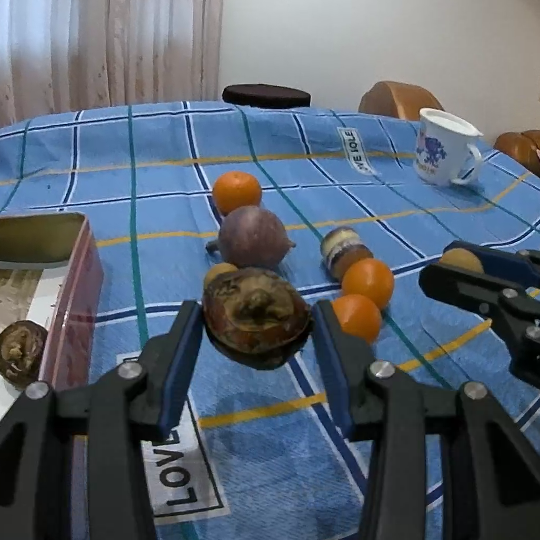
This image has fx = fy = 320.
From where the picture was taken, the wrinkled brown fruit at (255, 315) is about 10.6cm away.
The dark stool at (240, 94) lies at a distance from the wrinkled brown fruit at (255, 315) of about 205.7cm.
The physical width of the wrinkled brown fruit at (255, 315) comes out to 4.0cm.
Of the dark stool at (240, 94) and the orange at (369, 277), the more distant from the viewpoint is the dark stool.
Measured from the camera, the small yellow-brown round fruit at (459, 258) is 13.5cm away.
